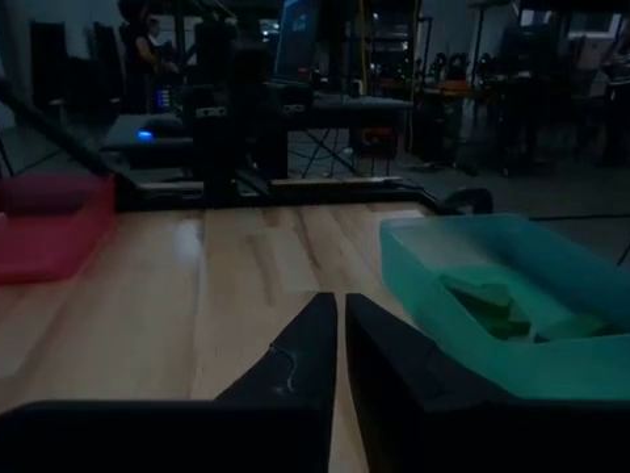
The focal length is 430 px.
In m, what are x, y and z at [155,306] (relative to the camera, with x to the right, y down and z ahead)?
(-0.166, 0.073, 0.435)

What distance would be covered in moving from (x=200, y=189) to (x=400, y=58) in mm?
4964

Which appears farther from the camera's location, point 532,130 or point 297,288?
point 532,130

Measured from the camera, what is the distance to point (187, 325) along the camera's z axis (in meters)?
0.41

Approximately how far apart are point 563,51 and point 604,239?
9.374 ft

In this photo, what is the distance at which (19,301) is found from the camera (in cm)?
43.5

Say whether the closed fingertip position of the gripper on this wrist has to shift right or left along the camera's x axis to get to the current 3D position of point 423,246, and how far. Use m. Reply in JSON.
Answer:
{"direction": "right", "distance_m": 0.123}

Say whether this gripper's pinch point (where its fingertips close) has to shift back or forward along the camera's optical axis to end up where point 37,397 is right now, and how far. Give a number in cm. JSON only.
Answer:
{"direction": "forward", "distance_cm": 20.1}

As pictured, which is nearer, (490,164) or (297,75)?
(297,75)

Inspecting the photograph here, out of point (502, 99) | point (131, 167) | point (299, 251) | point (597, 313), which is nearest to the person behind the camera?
point (597, 313)

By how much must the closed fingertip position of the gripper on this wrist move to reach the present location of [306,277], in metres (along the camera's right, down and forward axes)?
(-0.018, 0.030, 0.399)

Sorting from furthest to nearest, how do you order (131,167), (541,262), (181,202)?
(131,167) → (181,202) → (541,262)

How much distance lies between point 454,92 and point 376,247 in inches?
186.90

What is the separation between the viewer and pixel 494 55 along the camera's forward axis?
189.27 inches

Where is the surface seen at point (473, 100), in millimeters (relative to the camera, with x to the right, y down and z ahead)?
(1777, -1529, 4845)

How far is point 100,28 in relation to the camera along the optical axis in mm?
4258

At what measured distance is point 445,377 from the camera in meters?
0.07

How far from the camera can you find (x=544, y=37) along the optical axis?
449.5 centimetres

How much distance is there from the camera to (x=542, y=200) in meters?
3.66

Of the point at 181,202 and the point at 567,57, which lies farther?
the point at 567,57

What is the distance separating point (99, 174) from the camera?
67.5 cm

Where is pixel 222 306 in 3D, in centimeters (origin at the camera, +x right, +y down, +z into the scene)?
(-9.7, 7.3, 43.9)

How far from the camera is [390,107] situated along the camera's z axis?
1095mm

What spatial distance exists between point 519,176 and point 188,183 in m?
4.22

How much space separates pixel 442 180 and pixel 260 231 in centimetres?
381.8

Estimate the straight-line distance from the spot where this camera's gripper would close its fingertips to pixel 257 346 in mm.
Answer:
287

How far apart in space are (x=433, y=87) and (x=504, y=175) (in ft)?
4.51
